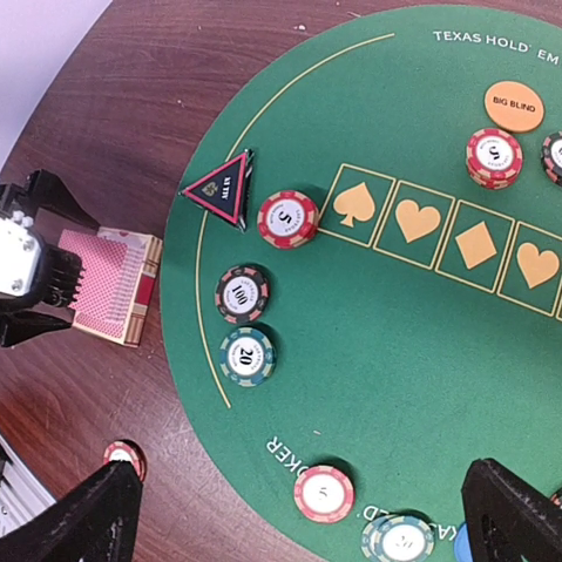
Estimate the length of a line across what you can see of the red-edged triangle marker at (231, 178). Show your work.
Physical span ≈ 5.8 cm
Opposite edges: (211, 213), (249, 150)
Apparent span = sqrt((249 - 211)^2 + (213 - 150)^2) = 74 px
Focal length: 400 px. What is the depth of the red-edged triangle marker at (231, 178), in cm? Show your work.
Depth = focal length * physical span / apparent span = 400 * 5.8 / 74 = 31.4 cm
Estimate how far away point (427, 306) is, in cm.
25.1
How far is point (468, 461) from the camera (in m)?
0.221
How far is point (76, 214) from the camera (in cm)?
29.3
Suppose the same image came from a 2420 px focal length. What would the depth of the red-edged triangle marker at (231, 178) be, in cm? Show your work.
Depth = focal length * physical span / apparent span = 2420 * 5.8 / 74 = 189.7 cm
